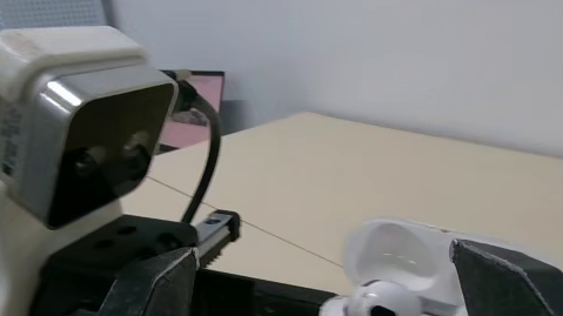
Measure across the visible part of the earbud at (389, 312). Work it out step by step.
True size ~ 1.7 cm
Edge pixels: (346, 312), (421, 312)
Size in the image = 421 - 346 = 75 px
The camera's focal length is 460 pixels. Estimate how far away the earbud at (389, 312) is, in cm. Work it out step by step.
Distance from the camera = focal length * true size / size in the image = 460 * 1.7 / 75 = 10.4 cm
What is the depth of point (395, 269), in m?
0.122
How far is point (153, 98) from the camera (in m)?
0.125
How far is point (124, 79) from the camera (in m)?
0.114
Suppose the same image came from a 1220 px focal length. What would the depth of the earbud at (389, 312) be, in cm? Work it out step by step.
Distance from the camera = focal length * true size / size in the image = 1220 * 1.7 / 75 = 27.7 cm
